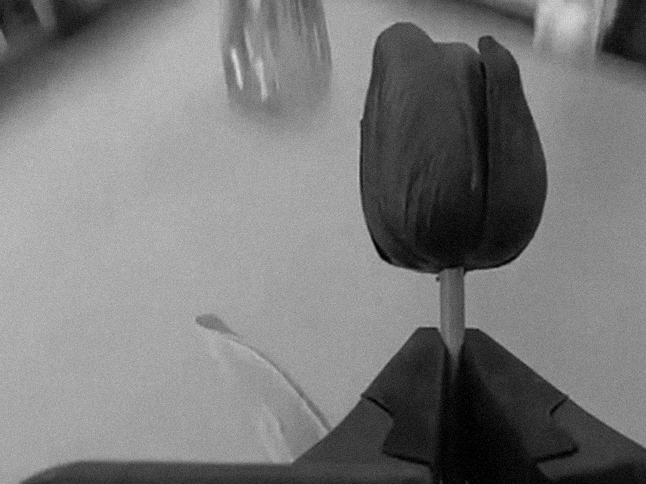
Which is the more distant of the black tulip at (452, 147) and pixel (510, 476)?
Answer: The black tulip at (452, 147).
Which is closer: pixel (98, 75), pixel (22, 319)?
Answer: Pixel (22, 319).
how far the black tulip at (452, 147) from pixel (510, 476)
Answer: 5.3 cm.
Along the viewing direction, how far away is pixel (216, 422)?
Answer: 22.5 cm.
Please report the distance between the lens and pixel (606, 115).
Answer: 37.0 cm.
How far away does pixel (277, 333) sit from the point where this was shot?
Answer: 25.3 cm.
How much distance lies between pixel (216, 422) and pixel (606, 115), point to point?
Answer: 32.8 cm.
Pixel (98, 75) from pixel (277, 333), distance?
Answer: 23.4 cm.
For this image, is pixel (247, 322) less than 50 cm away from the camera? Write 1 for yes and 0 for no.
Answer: 1
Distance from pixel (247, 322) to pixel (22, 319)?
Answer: 9.6 cm.
